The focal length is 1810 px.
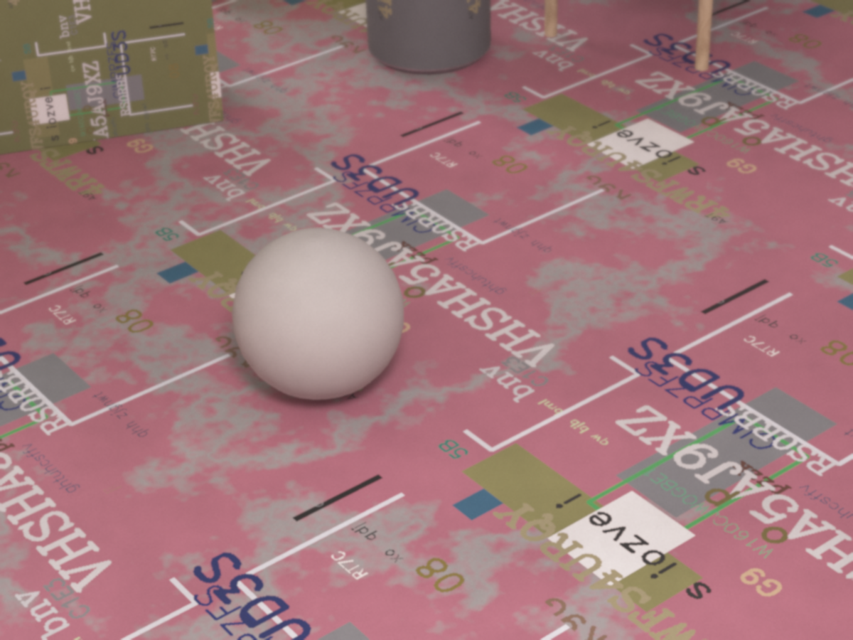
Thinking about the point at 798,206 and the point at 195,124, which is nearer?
the point at 798,206

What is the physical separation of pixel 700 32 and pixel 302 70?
20.9 centimetres

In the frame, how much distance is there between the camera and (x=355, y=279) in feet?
2.226

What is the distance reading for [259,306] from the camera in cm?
67.9

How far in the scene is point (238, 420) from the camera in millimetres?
705

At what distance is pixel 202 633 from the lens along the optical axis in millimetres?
607

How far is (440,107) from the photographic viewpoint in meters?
0.920

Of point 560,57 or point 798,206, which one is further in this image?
point 560,57

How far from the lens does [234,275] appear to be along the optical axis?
2.602ft

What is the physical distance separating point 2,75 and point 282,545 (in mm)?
336

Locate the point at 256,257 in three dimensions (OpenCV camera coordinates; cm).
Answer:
(-6.5, -2.4, 69.3)

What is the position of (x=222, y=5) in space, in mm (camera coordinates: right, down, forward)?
(-116, -179, 1033)

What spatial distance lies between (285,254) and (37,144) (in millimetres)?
259

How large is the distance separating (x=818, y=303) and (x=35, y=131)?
38.8cm

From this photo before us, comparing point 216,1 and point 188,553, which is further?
point 216,1

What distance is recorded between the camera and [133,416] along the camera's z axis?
0.709 meters

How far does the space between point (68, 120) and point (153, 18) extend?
67mm

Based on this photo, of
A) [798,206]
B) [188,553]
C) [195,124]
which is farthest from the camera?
[195,124]

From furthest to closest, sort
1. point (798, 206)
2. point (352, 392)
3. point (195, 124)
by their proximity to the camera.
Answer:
point (195, 124) > point (798, 206) > point (352, 392)

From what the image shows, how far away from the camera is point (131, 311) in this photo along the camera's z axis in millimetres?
771

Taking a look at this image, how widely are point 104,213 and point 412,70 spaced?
0.640 feet

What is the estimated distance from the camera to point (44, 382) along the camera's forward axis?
0.730 metres

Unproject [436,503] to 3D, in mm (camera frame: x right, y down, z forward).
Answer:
(3, 67, 660)
